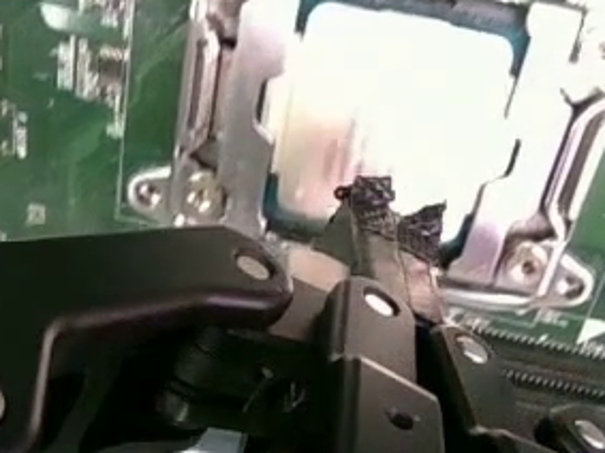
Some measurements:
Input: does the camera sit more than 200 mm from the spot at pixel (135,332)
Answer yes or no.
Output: no
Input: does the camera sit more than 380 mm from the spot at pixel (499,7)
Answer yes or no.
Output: no
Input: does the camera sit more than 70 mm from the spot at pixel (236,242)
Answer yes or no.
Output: yes
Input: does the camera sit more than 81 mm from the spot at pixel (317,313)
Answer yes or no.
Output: yes
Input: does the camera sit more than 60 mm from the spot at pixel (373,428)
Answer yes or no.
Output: yes
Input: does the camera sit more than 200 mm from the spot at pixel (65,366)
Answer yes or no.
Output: no
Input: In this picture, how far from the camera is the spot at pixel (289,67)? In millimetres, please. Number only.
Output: 164
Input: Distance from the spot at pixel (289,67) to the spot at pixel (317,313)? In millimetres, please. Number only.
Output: 62
